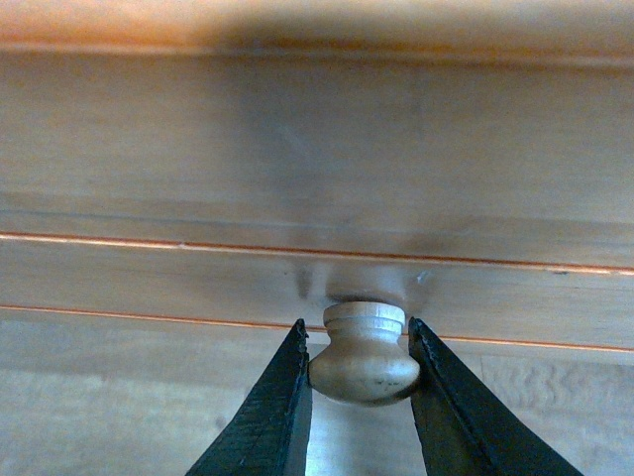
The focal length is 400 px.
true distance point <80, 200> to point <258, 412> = 4.5 centimeters
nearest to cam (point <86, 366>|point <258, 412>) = point <258, 412>
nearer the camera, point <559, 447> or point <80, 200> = point <80, 200>
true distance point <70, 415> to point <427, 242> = 46.9 centimeters
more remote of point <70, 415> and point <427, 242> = point <70, 415>
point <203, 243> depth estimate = 6.7 centimeters
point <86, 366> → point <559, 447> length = 48.5 centimeters
